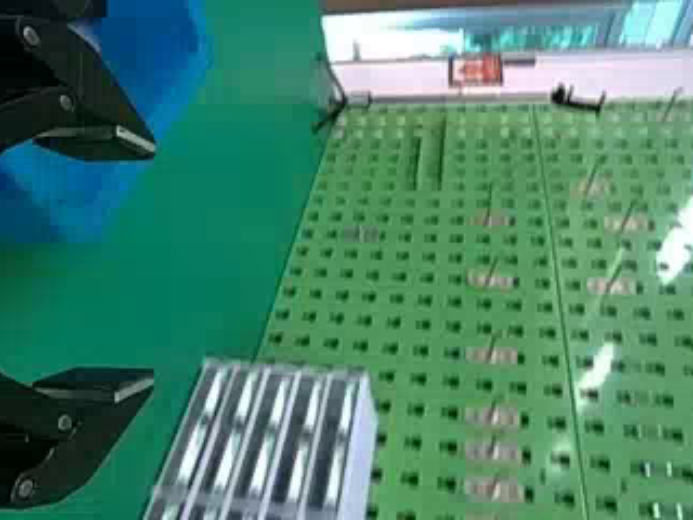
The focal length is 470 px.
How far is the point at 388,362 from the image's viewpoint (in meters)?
0.75

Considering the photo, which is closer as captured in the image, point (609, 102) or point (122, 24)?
point (122, 24)

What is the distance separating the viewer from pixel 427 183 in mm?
1012

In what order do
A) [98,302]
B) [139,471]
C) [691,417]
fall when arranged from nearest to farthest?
[98,302] → [139,471] → [691,417]

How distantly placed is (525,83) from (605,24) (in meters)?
2.15

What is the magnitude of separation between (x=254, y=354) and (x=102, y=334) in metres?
0.36

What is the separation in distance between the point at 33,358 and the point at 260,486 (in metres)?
0.26

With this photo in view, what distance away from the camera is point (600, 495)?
1.914ft

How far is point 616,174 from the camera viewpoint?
0.95 meters

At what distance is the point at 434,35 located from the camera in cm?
325.1

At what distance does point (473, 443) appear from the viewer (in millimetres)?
649

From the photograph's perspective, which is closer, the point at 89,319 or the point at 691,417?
the point at 89,319

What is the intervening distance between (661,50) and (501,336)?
4.272ft

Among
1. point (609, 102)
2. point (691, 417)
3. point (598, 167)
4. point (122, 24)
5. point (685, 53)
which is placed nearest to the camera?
point (122, 24)

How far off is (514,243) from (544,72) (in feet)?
2.94

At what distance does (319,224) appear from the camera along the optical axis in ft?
3.21

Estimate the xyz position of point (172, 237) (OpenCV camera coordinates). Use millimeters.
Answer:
(-202, -26, 546)

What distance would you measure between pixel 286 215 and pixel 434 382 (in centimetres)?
41.6

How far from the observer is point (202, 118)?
1.970 feet

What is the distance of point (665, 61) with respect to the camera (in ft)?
4.66

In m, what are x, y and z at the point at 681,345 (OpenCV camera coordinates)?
(0.510, 0.131, 0.695)

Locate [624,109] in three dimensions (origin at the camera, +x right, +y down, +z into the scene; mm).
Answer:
(658, -357, 1089)

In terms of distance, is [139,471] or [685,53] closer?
[139,471]
